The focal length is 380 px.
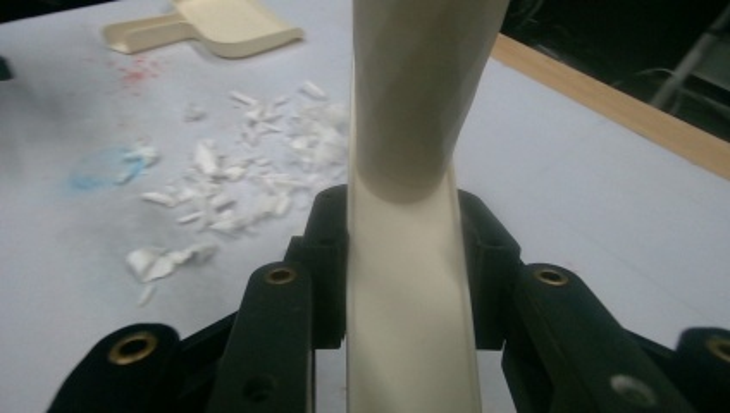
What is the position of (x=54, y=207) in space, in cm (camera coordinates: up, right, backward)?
(-0.1, -21.9, -26.2)

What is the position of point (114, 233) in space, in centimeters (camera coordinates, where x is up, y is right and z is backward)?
(-1.8, -16.8, -25.0)

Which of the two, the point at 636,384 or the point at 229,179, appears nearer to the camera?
the point at 636,384

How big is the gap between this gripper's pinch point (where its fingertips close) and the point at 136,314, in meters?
0.184

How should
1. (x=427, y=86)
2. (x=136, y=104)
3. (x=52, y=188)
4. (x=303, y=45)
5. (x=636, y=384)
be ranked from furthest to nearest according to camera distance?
1. (x=303, y=45)
2. (x=136, y=104)
3. (x=52, y=188)
4. (x=427, y=86)
5. (x=636, y=384)

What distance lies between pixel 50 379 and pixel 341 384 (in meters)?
0.150

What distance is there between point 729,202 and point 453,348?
1.176 feet

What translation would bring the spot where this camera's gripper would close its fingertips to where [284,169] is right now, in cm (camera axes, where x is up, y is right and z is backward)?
(3.5, -7.1, -18.2)

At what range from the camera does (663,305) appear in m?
0.239

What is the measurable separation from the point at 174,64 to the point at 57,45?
0.438 ft

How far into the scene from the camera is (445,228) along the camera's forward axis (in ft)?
0.295

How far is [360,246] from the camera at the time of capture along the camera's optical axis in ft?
0.287

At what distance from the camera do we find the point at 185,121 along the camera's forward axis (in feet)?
1.074

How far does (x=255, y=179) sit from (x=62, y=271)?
0.435 ft

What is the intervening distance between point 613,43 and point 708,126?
46.6 cm

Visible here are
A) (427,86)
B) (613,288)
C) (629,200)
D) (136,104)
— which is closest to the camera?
(427,86)

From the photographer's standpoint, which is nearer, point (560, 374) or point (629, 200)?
point (560, 374)

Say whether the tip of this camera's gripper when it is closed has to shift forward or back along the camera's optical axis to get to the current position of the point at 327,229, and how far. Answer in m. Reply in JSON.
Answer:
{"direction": "back", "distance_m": 0.026}

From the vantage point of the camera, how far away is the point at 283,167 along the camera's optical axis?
0.296 metres

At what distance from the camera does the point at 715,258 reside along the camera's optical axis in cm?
26.4

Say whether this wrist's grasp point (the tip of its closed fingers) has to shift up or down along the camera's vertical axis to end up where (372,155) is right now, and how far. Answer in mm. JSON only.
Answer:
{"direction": "up", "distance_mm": 19}

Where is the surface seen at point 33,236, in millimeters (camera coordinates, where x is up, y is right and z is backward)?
(-20, -219, -246)

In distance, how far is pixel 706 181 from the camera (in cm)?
31.3

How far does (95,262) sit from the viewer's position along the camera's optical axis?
0.773ft

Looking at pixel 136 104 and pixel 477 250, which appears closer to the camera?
pixel 477 250

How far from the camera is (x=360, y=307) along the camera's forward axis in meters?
0.079

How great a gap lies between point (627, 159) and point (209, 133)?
364 millimetres
